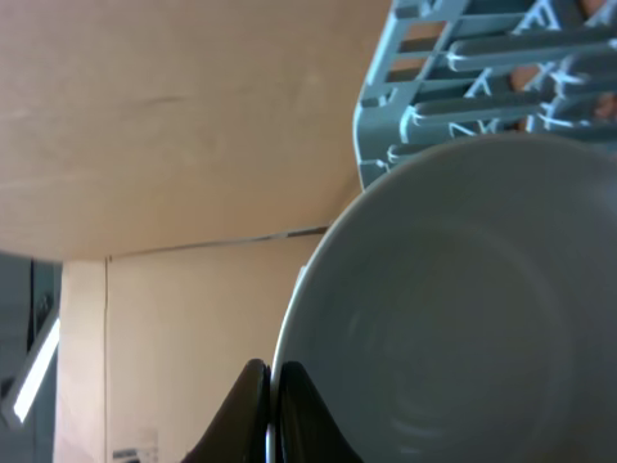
Prompt: The point at (22, 308) farther than the point at (330, 377) by?
Response: About 253.2cm.

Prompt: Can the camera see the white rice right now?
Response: No.

Prompt: What is the distance between the point at (580, 407) and the bowl at (509, 296), measured point to point?
Response: About 3.8cm.

